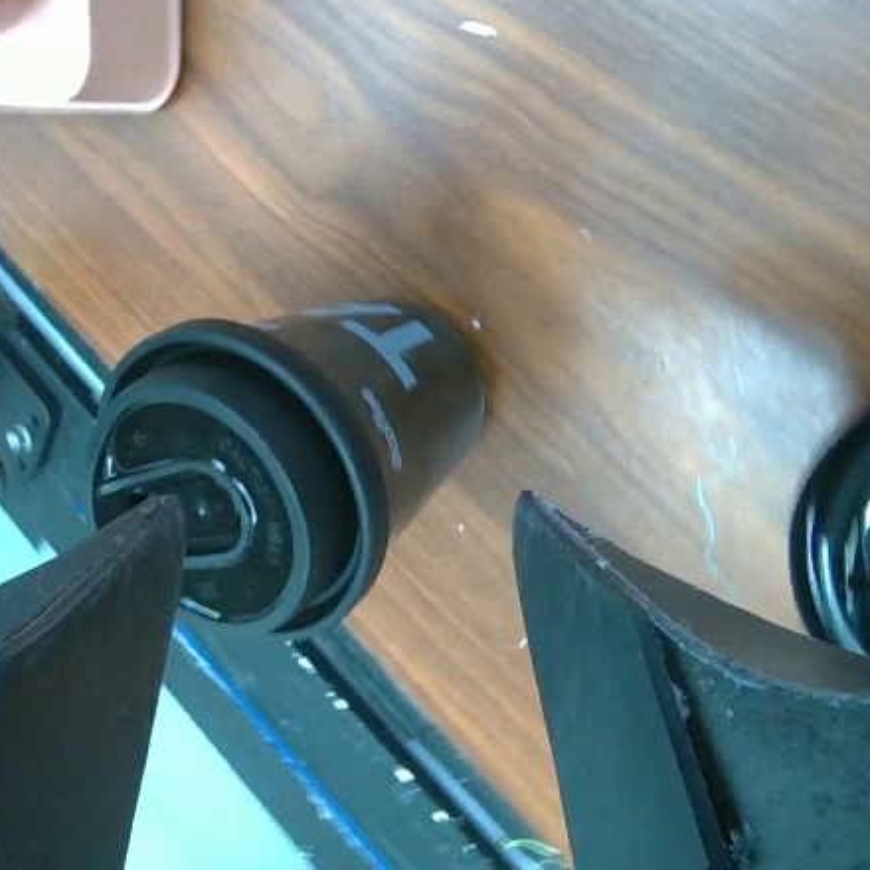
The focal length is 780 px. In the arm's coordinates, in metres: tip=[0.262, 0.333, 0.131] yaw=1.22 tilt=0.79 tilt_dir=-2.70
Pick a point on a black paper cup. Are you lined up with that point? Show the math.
Black paper cup: at (301, 434)
Spot straight below the gripper: (576, 356)
Gap right in the image: about -0.028 m
Gap up in the image: about -0.001 m
Image right, in the arm's axes = (cos(yaw), sin(yaw)) = (cos(1.22), sin(1.22)) = (0.344, 0.939)
Image up, in the arm's axes = (-sin(yaw), cos(yaw)) = (-0.939, 0.344)
Move = gap right * image right + gap up * image up = -0.028 * (0.344, 0.939) + (-0.001) * (-0.939, 0.344) = (-0.009, -0.027) m
Target = tip + move = (0.262, 0.333) + (-0.009, -0.027) = (0.253, 0.306) m
Distance to move = sqrt((-0.009)^2 + (-0.027)^2) = 0.028 m
Lined up (within 0.02 m)? 0.028 >= 0.02, so no
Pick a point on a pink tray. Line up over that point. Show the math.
Pink tray: at (76, 30)
Spot straight below the gripper: (576, 356)
Gap right in the image: about -0.172 m
Gap up in the image: about 0.098 m
Image right, in the arm's axes = (cos(yaw), sin(yaw)) = (cos(1.22), sin(1.22)) = (0.344, 0.939)
Image up, in the arm's axes = (-sin(yaw), cos(yaw)) = (-0.939, 0.344)
Move = gap right * image right + gap up * image up = -0.172 * (0.344, 0.939) + 0.098 * (-0.939, 0.344) = (-0.151, -0.128) m
Target = tip + move = (0.262, 0.333) + (-0.151, -0.128) = (0.111, 0.205) m
Distance to move = sqrt((-0.151)^2 + (-0.128)^2) = 0.198 m
Already lined up (within 0.02 m)? 0.198 >= 0.02, so no
